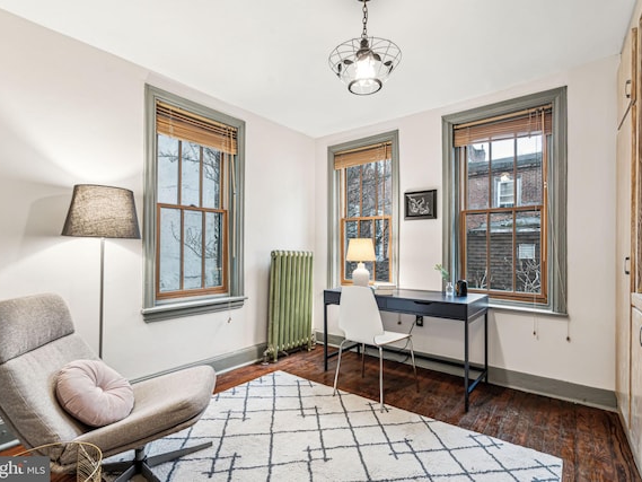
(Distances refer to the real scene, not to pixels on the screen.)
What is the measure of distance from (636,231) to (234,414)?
2.74m

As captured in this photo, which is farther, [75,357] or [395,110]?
[395,110]

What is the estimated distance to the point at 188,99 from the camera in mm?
3093

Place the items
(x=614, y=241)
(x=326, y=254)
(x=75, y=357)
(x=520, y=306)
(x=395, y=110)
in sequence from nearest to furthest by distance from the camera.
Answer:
(x=75, y=357) → (x=614, y=241) → (x=520, y=306) → (x=395, y=110) → (x=326, y=254)

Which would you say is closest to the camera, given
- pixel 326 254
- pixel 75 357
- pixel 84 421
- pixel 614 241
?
pixel 84 421

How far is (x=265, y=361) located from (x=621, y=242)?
317 centimetres

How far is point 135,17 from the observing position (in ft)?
7.09

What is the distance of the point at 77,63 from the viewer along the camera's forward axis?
2441 mm

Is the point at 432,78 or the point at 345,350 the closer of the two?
the point at 432,78

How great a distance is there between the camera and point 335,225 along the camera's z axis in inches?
164

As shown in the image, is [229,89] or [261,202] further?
[261,202]

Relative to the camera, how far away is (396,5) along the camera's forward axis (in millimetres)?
1960

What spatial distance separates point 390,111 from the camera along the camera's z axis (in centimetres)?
349

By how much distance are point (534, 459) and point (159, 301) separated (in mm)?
2842

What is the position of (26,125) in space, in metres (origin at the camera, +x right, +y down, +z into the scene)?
(-1.84, -0.72, 2.23)

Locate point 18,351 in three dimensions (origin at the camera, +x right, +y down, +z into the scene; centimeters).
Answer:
(-132, 48, 155)

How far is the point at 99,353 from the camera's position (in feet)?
8.10

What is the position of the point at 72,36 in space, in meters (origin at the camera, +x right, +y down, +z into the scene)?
(-1.67, -1.38, 2.39)

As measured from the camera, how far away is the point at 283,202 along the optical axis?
157 inches

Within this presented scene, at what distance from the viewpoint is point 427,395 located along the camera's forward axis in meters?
2.76

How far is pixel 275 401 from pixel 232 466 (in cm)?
80

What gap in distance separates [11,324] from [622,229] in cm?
344

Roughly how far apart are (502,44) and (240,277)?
2913mm
